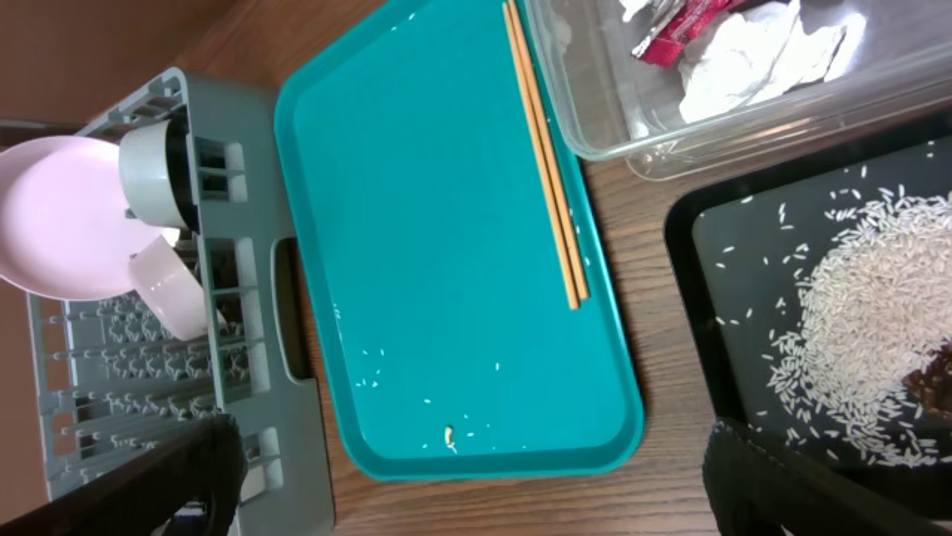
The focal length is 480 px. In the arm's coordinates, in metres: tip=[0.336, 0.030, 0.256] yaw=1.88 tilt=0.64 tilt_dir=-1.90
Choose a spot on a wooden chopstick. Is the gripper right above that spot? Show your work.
Wooden chopstick: at (527, 73)
Going straight down, the gripper lands at: (678, 298)
Error right in the picture ≈ -0.110 m
Error up in the picture ≈ 0.162 m
Picture right, in the arm's axes = (cos(yaw), sin(yaw)) = (cos(1.88), sin(1.88)) = (-0.304, 0.953)
Picture up, in the arm's axes = (-sin(yaw), cos(yaw)) = (-0.953, -0.304)
Move = error right × picture right + error up × picture up = -0.110 × (-0.304, 0.953) + 0.162 × (-0.953, -0.304) = (-0.121, -0.154) m
Target = tip + move = (0.336, 0.030) + (-0.121, -0.154) = (0.215, -0.124) m
Distance to move = √((-0.121)² + (-0.154)²) = 0.196 m
Lined up (within 0.02 m)? 0.196 ≥ 0.02, so no
